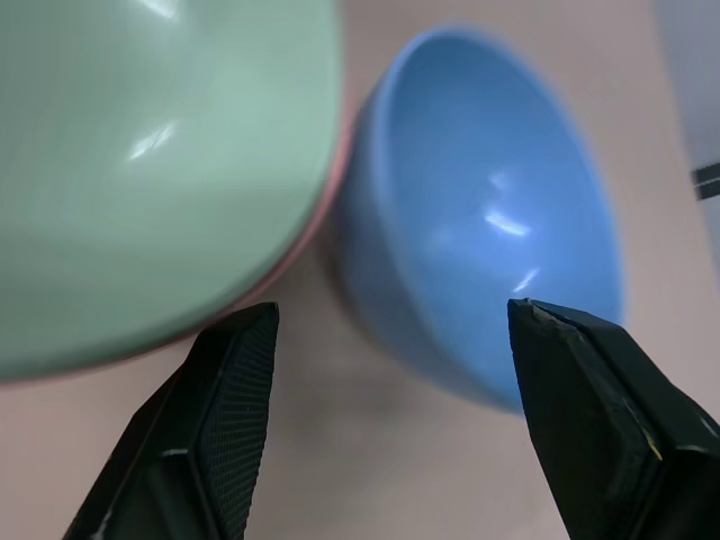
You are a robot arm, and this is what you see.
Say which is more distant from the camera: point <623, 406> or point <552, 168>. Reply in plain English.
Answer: Point <552, 168> lies farther out.
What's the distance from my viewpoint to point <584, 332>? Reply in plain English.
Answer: 76 millimetres from the camera.
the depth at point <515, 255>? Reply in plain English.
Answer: The depth is 206 millimetres.
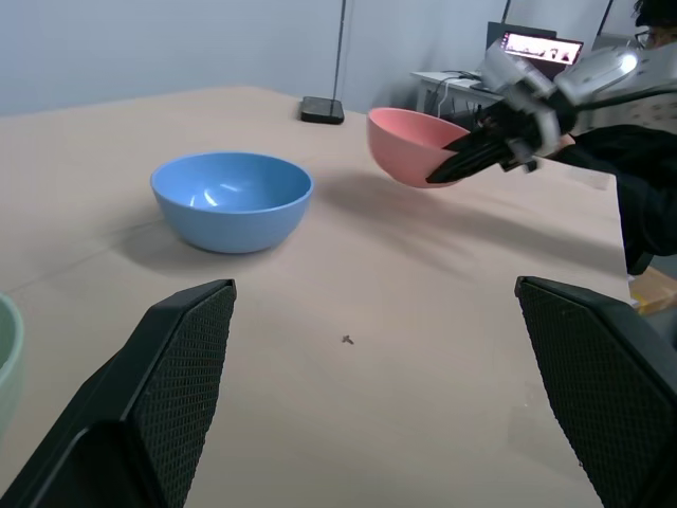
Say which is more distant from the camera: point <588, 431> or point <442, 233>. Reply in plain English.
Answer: Point <442, 233> lies farther out.
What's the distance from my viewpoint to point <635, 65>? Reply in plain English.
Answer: 365 millimetres from the camera.
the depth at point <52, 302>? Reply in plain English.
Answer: The depth is 292 millimetres.
